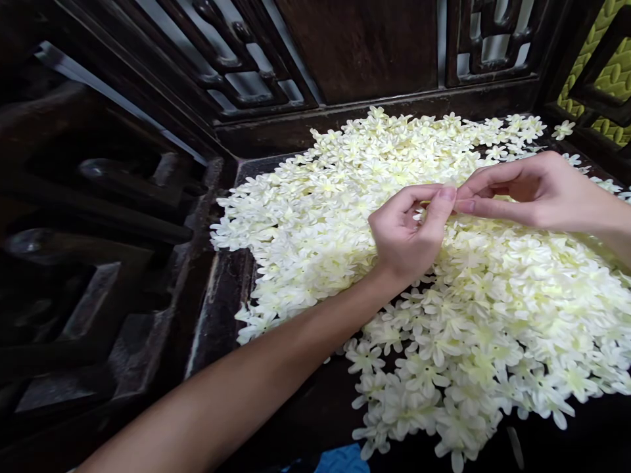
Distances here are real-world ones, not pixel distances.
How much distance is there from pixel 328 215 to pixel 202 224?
0.181 meters

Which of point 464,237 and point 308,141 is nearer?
point 464,237

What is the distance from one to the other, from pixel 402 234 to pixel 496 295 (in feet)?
0.343

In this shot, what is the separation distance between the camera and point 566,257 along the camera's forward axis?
0.116 m

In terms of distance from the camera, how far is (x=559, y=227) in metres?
0.092

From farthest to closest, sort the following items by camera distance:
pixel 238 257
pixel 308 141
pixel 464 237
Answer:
pixel 308 141 → pixel 238 257 → pixel 464 237

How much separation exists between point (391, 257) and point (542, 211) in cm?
12.4

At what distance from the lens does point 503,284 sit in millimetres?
136

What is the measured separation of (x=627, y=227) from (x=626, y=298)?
3.38 inches

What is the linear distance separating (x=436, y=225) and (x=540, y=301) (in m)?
0.112

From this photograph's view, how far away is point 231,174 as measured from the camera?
451 mm

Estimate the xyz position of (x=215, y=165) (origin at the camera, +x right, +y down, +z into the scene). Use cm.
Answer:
(-13.7, -14.6, 43.6)

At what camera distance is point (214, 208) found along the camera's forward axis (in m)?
0.392

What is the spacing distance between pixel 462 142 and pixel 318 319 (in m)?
0.351

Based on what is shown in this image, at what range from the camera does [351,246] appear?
0.230m

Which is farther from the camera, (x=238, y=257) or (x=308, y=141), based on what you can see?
(x=308, y=141)

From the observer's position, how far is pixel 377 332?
0.190 m

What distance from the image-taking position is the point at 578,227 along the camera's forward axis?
8.6cm

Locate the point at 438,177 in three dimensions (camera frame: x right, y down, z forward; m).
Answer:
(0.136, -0.097, 0.224)

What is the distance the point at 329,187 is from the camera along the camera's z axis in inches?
11.78

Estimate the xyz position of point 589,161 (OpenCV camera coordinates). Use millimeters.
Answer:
(374, -151, 172)

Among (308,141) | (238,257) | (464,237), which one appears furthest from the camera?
(308,141)
